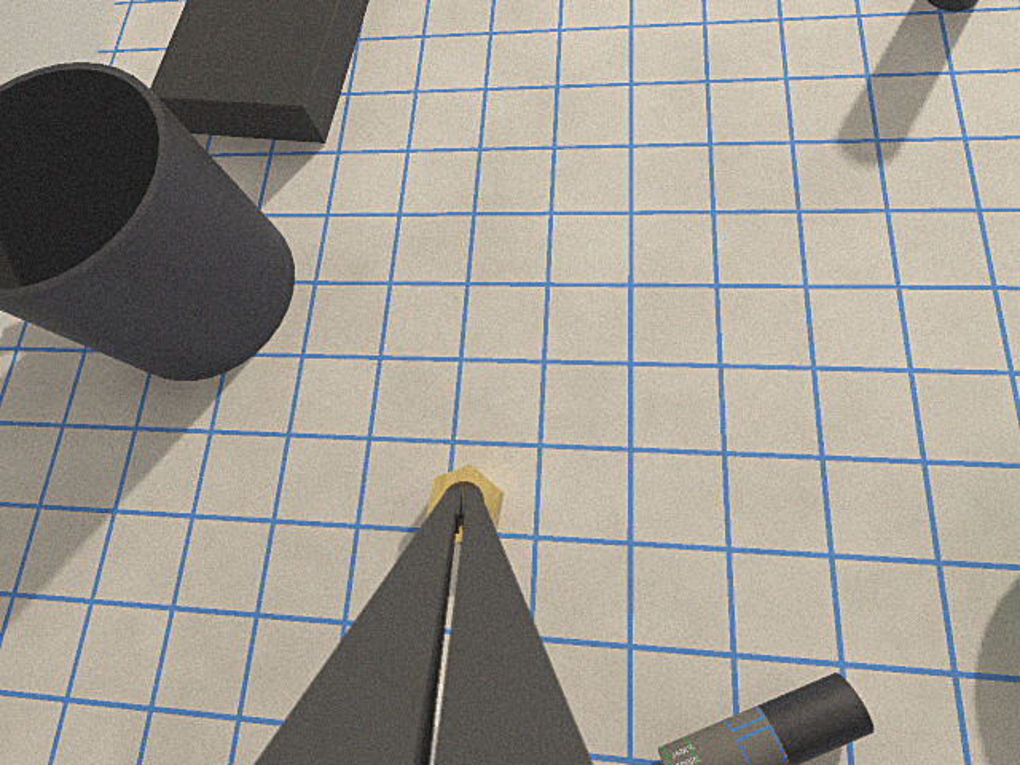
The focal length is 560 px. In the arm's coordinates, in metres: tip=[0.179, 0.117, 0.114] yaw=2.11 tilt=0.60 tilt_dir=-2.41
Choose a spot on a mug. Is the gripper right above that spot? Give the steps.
Mug: pixel (171, 257)
Going straight down, the gripper lands at: (485, 508)
Error right in the image ≈ -0.100 m
Error up in the image ≈ 0.081 m
Image right, in the arm's axes = (cos(yaw), sin(yaw)) = (cos(2.11), sin(2.11)) = (-0.513, 0.858)
Image up, in the arm's axes = (-sin(yaw), cos(yaw)) = (-0.858, -0.513)
Move = error right · image right + error up · image up = -0.100 · (-0.513, 0.858) + 0.081 · (-0.858, -0.513) = (-0.018, -0.127) m
Goal = tip + move = (0.179, 0.117) + (-0.018, -0.127) = (0.161, -0.010) m
Length of the move = √((-0.018)² + (-0.127)²) = 0.128 m
Lined up (within 0.02 m)? 0.128 ≥ 0.02, so no
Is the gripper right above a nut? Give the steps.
Nut: pixel (462, 480)
Going straight down, the gripper lands at: (485, 508)
Error right in the image ≈ -0.009 m
Error up in the image ≈ 0.010 m
Image right, in the arm's axes = (cos(yaw), sin(yaw)) = (cos(2.11), sin(2.11)) = (-0.513, 0.858)
Image up, in the arm's axes = (-sin(yaw), cos(yaw)) = (-0.858, -0.513)
Move = error right · image right + error up · image up = -0.009 · (-0.513, 0.858) + 0.010 · (-0.858, -0.513) = (-0.004, -0.013) m
Goal = tip + move = (0.179, 0.117) + (-0.004, -0.013) = (0.175, 0.104) m
Length of the move = √((-0.004)² + (-0.013)²) = 0.014 m
Lined up (within 0.02 m)? 0.014 < 0.02, so yes
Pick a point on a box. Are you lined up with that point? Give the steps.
Box: pixel (258, 66)
Going straight down, the gripper lands at: (485, 508)
Error right in the image ≈ -0.109 m
Error up in the image ≈ 0.209 m
Image right, in the arm's axes = (cos(yaw), sin(yaw)) = (cos(2.11), sin(2.11)) = (-0.513, 0.858)
Image up, in the arm's axes = (-sin(yaw), cos(yaw)) = (-0.858, -0.513)
Move = error right · image right + error up · image up = -0.109 · (-0.513, 0.858) + 0.209 · (-0.858, -0.513) = (-0.123, -0.201) m
Goal = tip + move = (0.179, 0.117) + (-0.123, -0.201) = (0.056, -0.084) m
Length of the move = √((-0.123)² + (-0.201)²) = 0.236 m
Lined up (within 0.02 m)? 0.236 ≥ 0.02, so no
